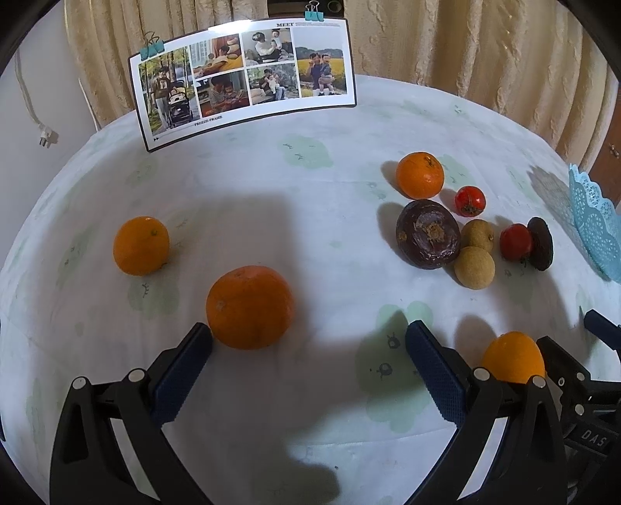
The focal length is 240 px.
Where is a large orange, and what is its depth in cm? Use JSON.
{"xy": [249, 307], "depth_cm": 8.9}
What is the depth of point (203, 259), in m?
0.140
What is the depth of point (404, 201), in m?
0.169
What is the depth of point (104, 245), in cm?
14.9
